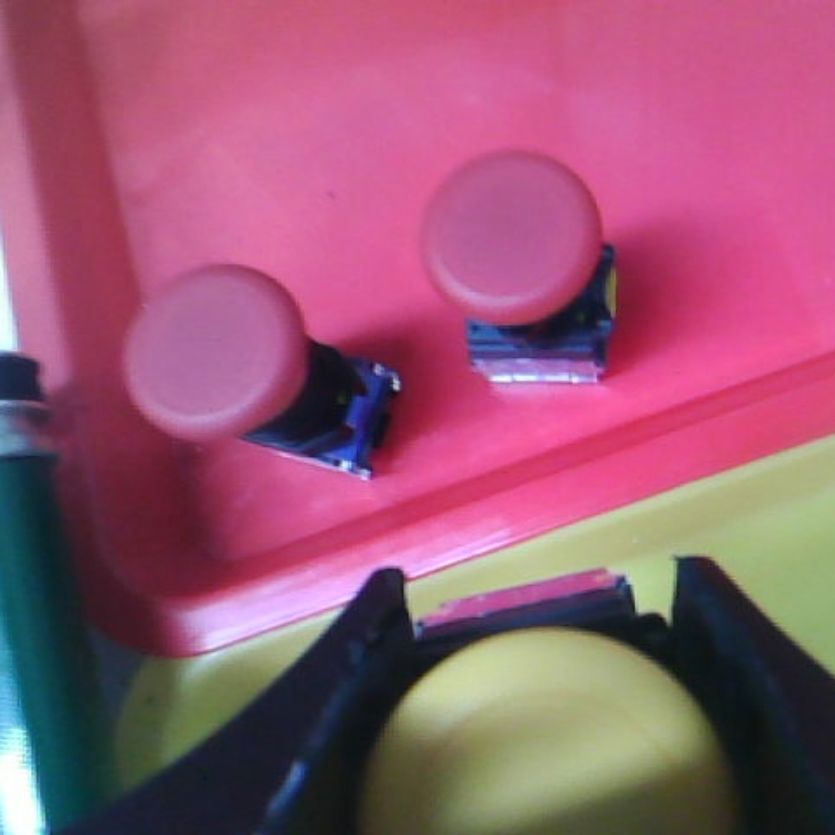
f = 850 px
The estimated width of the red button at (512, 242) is 3.7 centimeters.
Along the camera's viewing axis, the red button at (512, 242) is 17.8 centimeters out.
